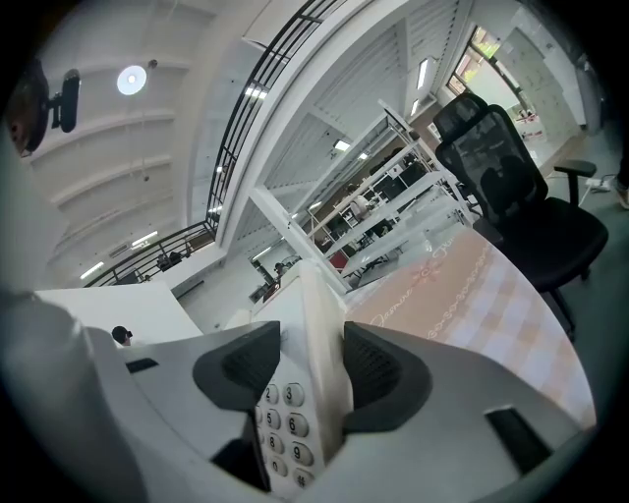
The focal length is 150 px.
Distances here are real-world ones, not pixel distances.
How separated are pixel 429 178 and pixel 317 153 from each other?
2695 millimetres

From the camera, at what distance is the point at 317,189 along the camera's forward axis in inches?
79.05

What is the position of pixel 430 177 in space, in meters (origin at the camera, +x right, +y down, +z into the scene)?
(1.332, -0.819, 1.295)

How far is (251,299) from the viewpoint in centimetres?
485.0

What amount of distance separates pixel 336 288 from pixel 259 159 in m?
2.336

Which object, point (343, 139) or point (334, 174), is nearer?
point (334, 174)

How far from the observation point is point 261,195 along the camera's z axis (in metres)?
2.248

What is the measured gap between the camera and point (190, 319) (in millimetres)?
1662

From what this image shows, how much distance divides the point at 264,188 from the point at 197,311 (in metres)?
4.150

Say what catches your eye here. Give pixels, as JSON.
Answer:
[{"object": "keypad", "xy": [286, 433]}]

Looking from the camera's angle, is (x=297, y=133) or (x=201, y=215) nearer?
(x=297, y=133)

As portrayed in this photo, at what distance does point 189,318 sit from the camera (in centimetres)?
165.7

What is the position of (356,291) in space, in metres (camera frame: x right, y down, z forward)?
(0.199, 0.186, 0.640)

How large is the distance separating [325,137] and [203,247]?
4.368 meters

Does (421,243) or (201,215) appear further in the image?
(201,215)

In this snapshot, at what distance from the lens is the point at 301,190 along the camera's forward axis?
13.783ft

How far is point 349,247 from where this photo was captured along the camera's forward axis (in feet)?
10.246

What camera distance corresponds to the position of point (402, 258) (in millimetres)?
2299
